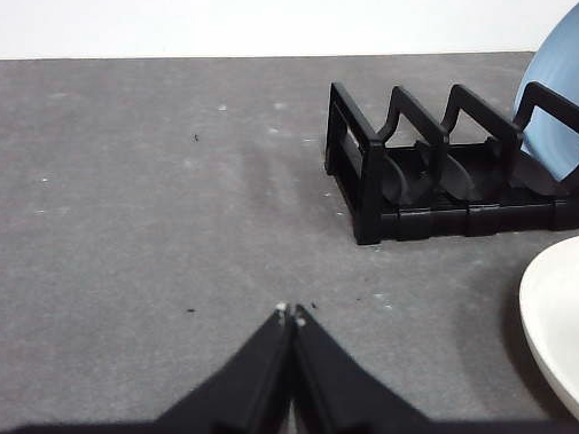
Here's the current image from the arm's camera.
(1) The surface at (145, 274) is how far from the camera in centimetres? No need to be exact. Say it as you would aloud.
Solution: thirty-three centimetres
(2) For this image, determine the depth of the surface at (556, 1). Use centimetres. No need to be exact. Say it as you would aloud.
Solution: seventy-eight centimetres
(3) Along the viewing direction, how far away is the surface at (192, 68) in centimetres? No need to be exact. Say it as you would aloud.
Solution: sixty-nine centimetres
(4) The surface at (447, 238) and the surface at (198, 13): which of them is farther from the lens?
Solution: the surface at (198, 13)
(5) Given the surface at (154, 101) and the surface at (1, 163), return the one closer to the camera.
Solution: the surface at (1, 163)
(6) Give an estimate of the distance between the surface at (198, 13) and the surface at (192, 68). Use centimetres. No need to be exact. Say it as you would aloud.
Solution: eight centimetres
